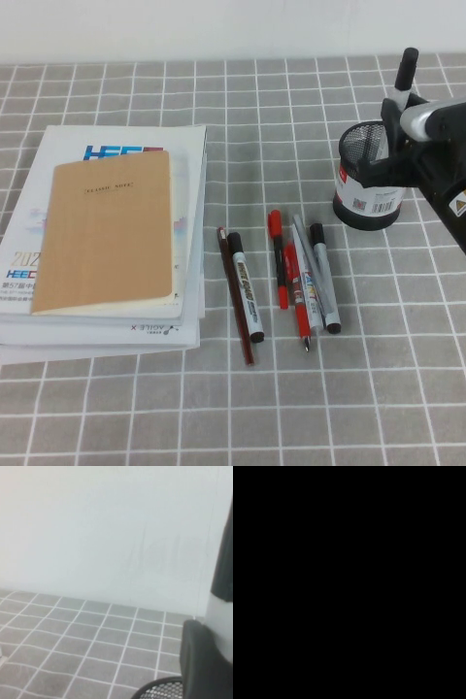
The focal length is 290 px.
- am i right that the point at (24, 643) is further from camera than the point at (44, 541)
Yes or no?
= no
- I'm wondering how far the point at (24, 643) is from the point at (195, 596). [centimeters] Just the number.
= 29.8
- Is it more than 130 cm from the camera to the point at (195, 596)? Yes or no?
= no
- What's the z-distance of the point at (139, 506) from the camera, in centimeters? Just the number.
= 48.0
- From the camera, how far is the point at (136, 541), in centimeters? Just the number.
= 50.6
